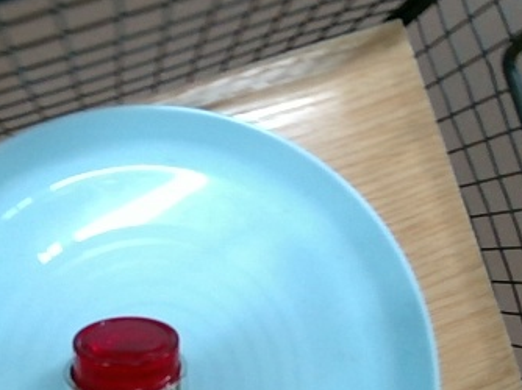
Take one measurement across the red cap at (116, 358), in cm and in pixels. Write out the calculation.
Physical span ≈ 2.1 cm
Edge pixels: (75, 358), (178, 358)
Span in the image = 178 - 75 = 103 px
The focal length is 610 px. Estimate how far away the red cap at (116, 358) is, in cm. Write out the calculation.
Distance from the camera = focal length · physical span / span in the image = 610 · 2.1 / 103 = 12.4 cm
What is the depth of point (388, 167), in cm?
22.3
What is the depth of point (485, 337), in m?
0.225
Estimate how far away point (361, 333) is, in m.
0.212
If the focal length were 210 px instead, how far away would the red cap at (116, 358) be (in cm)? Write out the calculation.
Distance from the camera = focal length · physical span / span in the image = 210 · 2.1 / 103 = 4.3 cm
